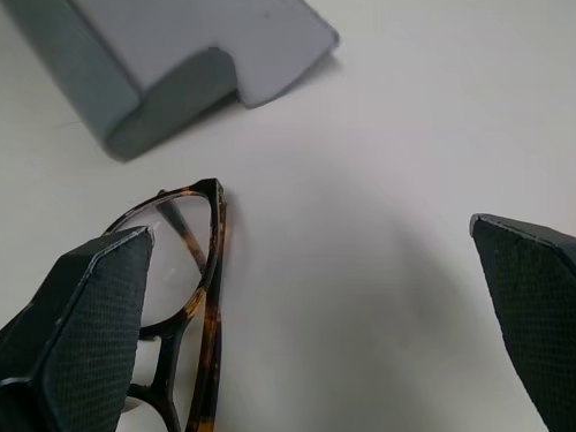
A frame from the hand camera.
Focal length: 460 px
From the camera's point of view, is the point at x=270, y=353 or the point at x=213, y=184 farther away? Tell me briefly.
Answer: the point at x=213, y=184
From the camera's point of view, is the point at x=226, y=116 or the point at x=202, y=333 farther away? Tell me briefly.
Answer: the point at x=226, y=116
From the camera's point of view, is the point at x=199, y=370 or the point at x=133, y=78 farther away? Tell me briefly.
Answer: the point at x=133, y=78
Give me the depth of the point at x=268, y=373. Roughly is fine. Answer in a sentence.
Answer: The camera is 5 in from the point at x=268, y=373.
